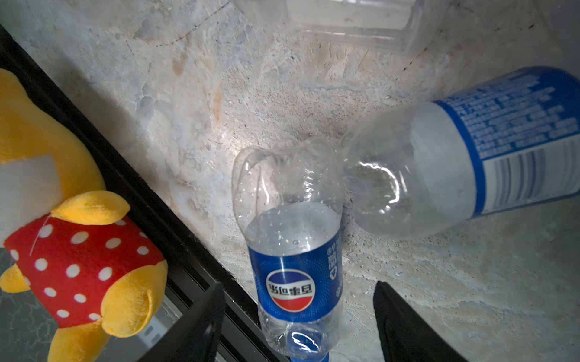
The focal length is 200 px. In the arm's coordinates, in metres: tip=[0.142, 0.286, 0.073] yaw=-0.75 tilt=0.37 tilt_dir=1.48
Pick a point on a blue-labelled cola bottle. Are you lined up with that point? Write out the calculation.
Blue-labelled cola bottle: at (294, 250)
Where the gripper would land: (299, 282)
Error right in the image: about -0.002 m
Error up in the image: about 0.016 m
Image right, in the arm's axes = (cos(yaw), sin(yaw)) = (cos(-0.75), sin(-0.75)) = (0.732, -0.682)
Image up, in the arm's axes = (-sin(yaw), cos(yaw)) = (0.682, 0.732)
Move = error right * image right + error up * image up = -0.002 * (0.732, -0.682) + 0.016 * (0.682, 0.732) = (0.009, 0.013) m
Target = tip + move = (0.142, 0.286) + (0.009, 0.013) = (0.151, 0.299) m
Distance to move = sqrt(0.009^2 + 0.013^2) = 0.016 m
Lined up (within 0.02 m)? 0.016 < 0.02, so yes
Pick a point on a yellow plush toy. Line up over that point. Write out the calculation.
Yellow plush toy: at (78, 250)
Where the gripper would land: (299, 282)
Error right in the image: about -0.156 m
Error up in the image: about -0.004 m
Image right, in the arm's axes = (cos(yaw), sin(yaw)) = (cos(-0.75), sin(-0.75)) = (0.732, -0.682)
Image up, in the arm's axes = (-sin(yaw), cos(yaw)) = (0.682, 0.732)
Move = error right * image right + error up * image up = -0.156 * (0.732, -0.682) + (-0.004) * (0.682, 0.732) = (-0.117, 0.103) m
Target = tip + move = (0.142, 0.286) + (-0.117, 0.103) = (0.025, 0.389) m
Distance to move = sqrt((-0.117)^2 + 0.103^2) = 0.156 m
Lined up before the move (within 0.02 m)? 0.156 >= 0.02, so no
